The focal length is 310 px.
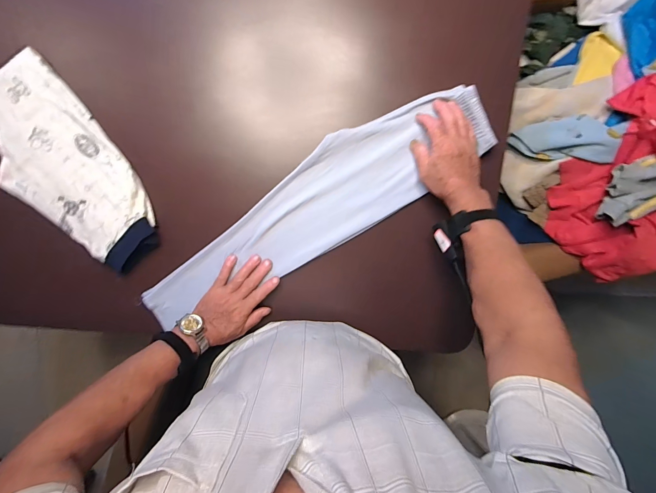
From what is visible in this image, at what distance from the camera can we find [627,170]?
639 mm

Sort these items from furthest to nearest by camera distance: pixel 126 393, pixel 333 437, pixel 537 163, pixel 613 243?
1. pixel 537 163
2. pixel 613 243
3. pixel 126 393
4. pixel 333 437

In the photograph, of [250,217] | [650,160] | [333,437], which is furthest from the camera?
[650,160]

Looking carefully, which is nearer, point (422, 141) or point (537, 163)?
point (422, 141)

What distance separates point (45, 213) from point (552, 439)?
771 millimetres

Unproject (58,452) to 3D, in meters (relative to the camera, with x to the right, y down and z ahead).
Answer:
(-0.292, 0.222, 0.340)

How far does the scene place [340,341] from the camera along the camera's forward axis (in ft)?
1.512

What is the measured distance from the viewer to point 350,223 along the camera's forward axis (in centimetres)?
58.2

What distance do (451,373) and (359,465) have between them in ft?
1.789

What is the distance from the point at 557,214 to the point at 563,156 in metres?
0.136

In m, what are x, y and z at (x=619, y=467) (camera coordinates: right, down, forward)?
(0.236, 0.179, 0.255)

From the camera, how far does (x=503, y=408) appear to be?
0.960 feet

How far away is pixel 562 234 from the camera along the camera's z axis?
0.756 metres

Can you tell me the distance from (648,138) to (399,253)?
20.66 inches

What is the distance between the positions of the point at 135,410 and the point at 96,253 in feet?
0.927

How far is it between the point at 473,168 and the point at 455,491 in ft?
1.465

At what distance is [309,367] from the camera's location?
372 mm

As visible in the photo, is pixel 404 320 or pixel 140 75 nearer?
pixel 404 320

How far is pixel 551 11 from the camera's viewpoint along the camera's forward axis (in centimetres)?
71.6

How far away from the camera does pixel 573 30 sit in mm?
723

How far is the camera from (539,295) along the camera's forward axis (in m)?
0.366

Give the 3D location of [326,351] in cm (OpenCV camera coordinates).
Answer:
(-0.2, 13.7, 41.2)

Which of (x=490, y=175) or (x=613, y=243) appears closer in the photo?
(x=490, y=175)
